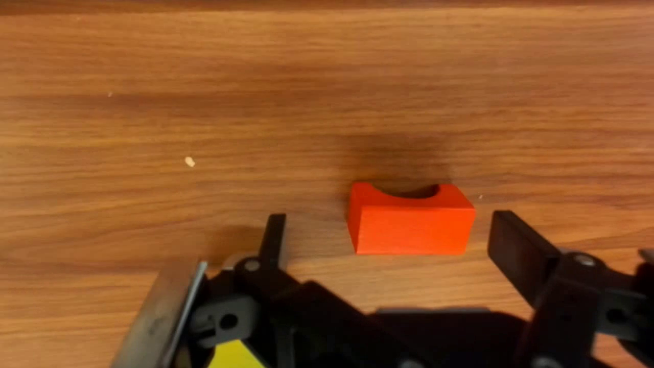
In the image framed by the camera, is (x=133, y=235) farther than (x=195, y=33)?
Yes

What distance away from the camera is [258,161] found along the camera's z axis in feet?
0.645

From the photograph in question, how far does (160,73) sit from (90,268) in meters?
0.123

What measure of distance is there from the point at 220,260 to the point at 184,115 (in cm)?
8.7

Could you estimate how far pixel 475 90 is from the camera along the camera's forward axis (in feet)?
0.623

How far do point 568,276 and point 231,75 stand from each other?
0.155 metres

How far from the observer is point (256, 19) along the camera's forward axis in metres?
0.168

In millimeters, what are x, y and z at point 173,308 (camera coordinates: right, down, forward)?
(-38, 31, 94)

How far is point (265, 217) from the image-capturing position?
211 mm

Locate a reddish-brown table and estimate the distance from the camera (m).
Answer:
[154,76], 0.175 m

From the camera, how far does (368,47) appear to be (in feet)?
0.581

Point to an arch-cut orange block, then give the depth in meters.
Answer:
(415, 230), 0.185 meters

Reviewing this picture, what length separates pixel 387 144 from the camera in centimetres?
19.9

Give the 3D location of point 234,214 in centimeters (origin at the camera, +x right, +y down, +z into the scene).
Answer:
(-5.2, 1.6, 20.9)

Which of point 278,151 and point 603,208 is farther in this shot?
point 603,208

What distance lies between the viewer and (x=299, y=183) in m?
0.204

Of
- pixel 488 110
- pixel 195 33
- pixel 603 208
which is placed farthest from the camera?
pixel 603 208

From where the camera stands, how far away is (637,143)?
8.27 inches

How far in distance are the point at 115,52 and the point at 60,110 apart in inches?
1.58
